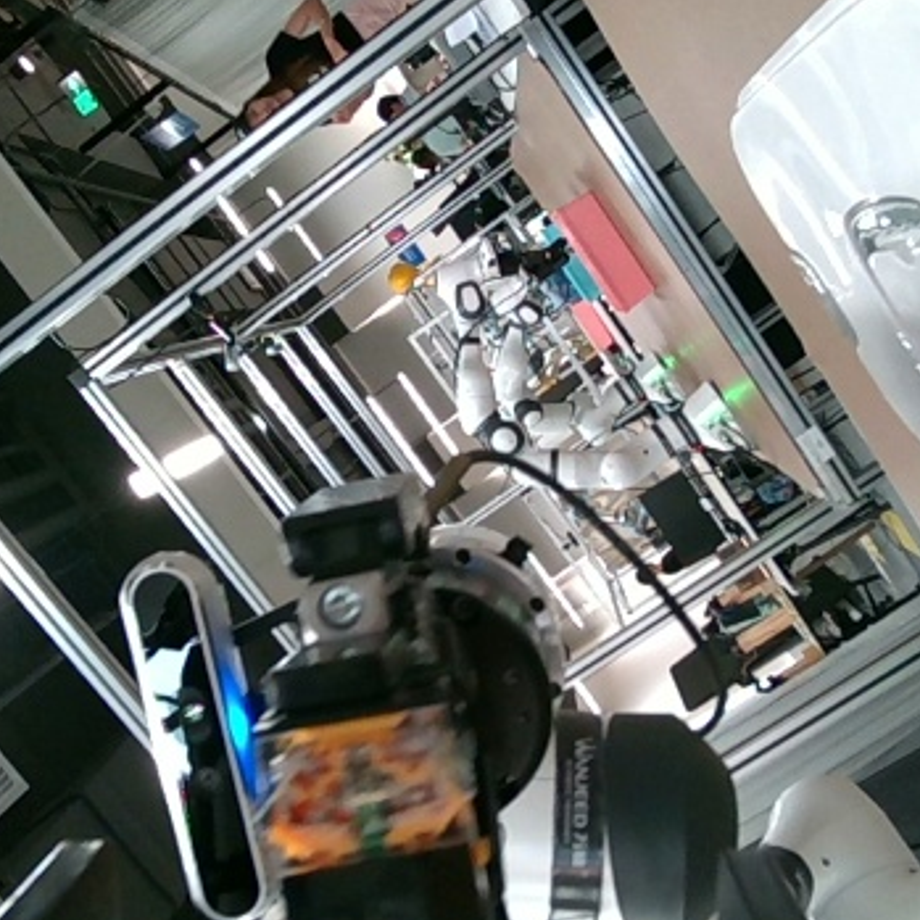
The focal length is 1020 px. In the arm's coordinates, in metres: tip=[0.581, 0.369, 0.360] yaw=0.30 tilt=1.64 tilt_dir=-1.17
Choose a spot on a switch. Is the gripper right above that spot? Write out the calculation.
Switch: at (354, 800)
Where the gripper would land: right of the picture
Offset right in the picture: about 0.025 m (as if seen from straight overhead; perspective puts the point's pixel left of the landing spot)
Offset up in the picture: about -0.108 m
Picture right, in the arm's axes = (cos(yaw), sin(yaw)) = (cos(0.30), sin(0.30)) = (0.955, 0.296)
Picture up, in the arm's axes = (-sin(yaw), cos(yaw)) = (-0.296, 0.955)
Move = offset right * picture right + offset up * picture up = 0.025 * (0.955, 0.296) + (-0.108) * (-0.296, 0.955) = (0.056, -0.096) m
Target = tip + move = (0.581, 0.369) + (0.056, -0.096) = (0.637, 0.273) m
Distance to move = sqrt(0.056^2 + (-0.096)^2) = 0.111 m
Lined up (within 0.02 m)? 0.111 >= 0.02, so no
